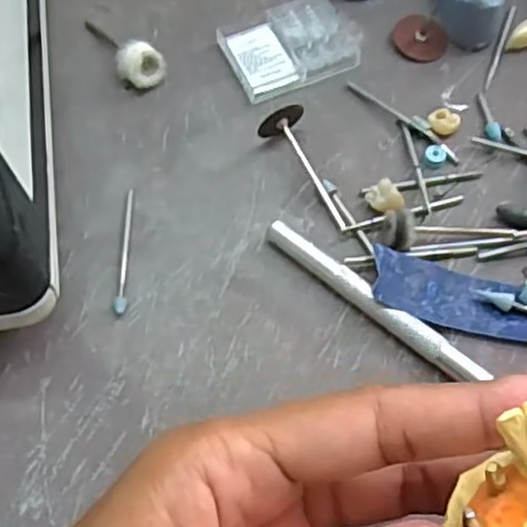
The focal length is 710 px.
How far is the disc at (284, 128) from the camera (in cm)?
23.6
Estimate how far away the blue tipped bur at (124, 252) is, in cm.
23.1
